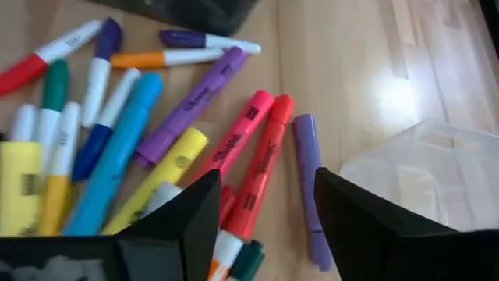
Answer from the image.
Operator: If a laser pointer's dot moved from the purple marker located at <153, 148> to the green-capped marker located at <245, 268> on a screen displaying this picture, would it travel left or right?
Robot: Right
Operator: In which direction, left or right, would the purple marker located at <153, 148> travel across the frame if it were brought toward the middle?
Robot: Right
Operator: Suppose the teal Sharpie highlighter located at <89, 214> is centered in the frame; which way should the camera turn to center the yellow highlighter located at <189, 145> instead, left or right?
Robot: Right
Operator: Would the yellow highlighter located at <189, 145> have to shift right in the image to move horizontally toward the teal Sharpie highlighter located at <89, 214>?
Robot: No
Operator: Turn the image a quarter turn anticlockwise: which of the teal Sharpie highlighter located at <89, 214> or the purple marker located at <153, 148> is then nearer the left-hand edge?
Robot: The purple marker
